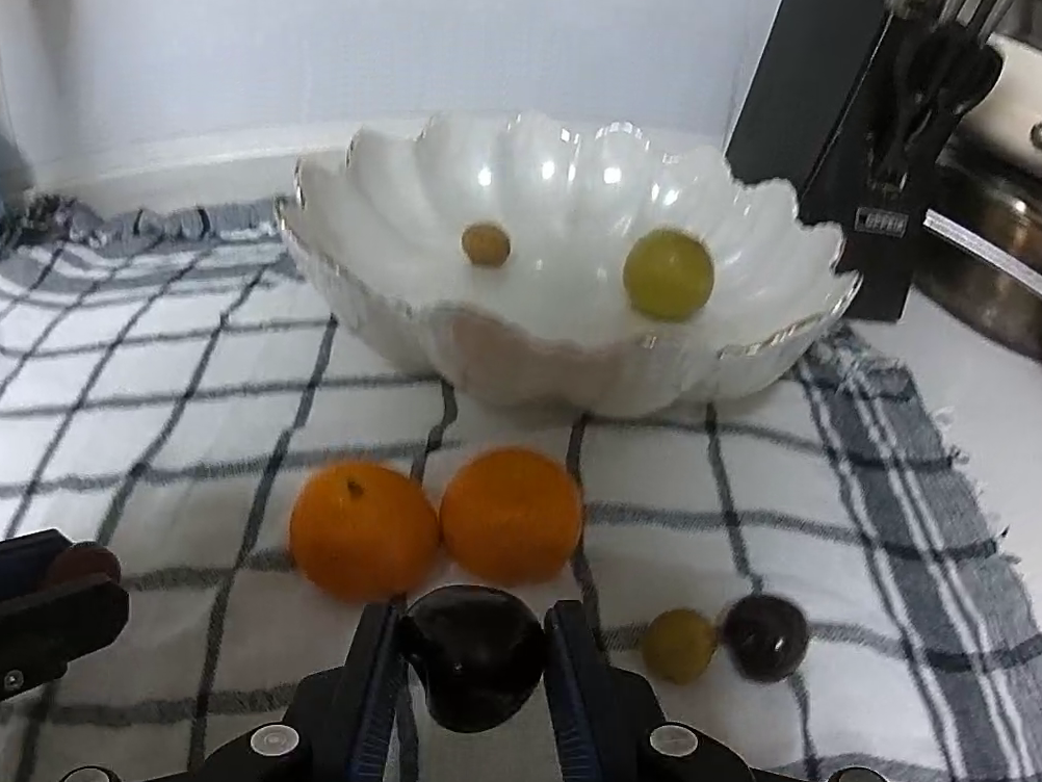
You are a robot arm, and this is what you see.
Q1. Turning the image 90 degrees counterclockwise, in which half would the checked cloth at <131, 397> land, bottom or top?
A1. bottom

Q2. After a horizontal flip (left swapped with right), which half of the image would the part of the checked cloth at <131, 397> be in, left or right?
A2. right

